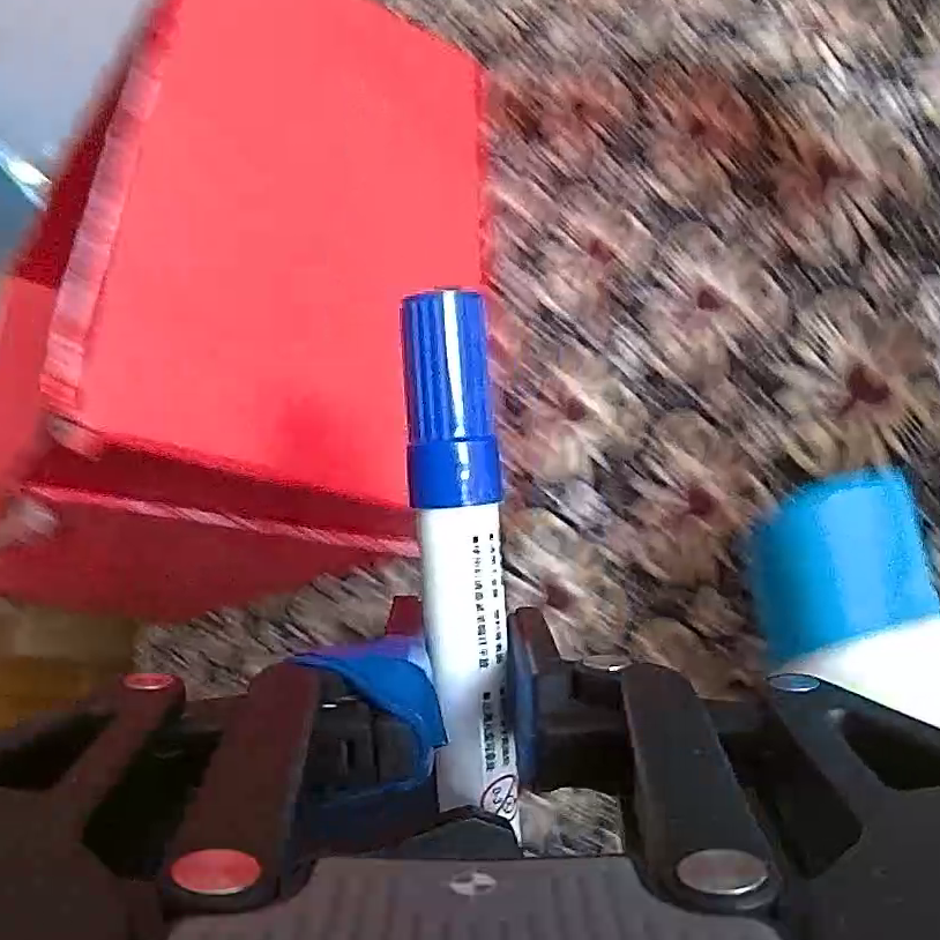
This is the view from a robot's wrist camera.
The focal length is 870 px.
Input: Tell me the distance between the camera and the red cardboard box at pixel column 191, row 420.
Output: I'd estimate 20.7 cm.
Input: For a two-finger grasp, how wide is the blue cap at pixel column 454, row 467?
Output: Looks like 1.2 cm.
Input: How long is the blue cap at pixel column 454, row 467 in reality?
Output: I'd say 3.2 cm.
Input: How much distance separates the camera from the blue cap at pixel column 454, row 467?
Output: Estimated at 12.4 cm.
